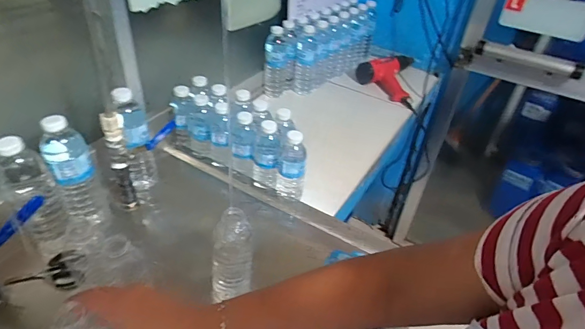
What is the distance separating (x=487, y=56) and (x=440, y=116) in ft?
1.182

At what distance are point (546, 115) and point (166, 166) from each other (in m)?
2.024

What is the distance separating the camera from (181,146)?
0.859m

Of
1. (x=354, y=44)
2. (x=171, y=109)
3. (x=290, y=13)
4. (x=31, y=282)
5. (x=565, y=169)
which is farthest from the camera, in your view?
(x=565, y=169)

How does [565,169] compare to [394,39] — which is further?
[565,169]

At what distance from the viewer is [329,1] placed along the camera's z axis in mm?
1239

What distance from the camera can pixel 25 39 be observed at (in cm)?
76.0

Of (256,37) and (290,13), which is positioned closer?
(256,37)

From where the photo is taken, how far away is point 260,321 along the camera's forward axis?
1.342 ft

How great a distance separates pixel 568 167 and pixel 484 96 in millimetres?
583

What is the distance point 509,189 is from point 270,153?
1684 millimetres

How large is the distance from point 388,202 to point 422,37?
0.749 meters

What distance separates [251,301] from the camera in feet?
1.347

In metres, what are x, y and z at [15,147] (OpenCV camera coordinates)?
(-0.384, -0.023, 0.524)

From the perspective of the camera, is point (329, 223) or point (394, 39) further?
point (394, 39)

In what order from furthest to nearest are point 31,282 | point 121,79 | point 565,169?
point 565,169, point 121,79, point 31,282

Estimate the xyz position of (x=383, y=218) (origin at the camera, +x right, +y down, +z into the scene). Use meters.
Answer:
(0.445, 0.262, 1.841)

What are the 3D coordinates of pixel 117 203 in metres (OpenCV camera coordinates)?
(-0.334, 0.075, 0.722)

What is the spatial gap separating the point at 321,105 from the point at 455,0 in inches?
20.56

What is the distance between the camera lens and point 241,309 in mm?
406

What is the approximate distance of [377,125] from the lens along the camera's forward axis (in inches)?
48.00

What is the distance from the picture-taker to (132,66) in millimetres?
732

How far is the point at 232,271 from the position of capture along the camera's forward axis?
0.595m
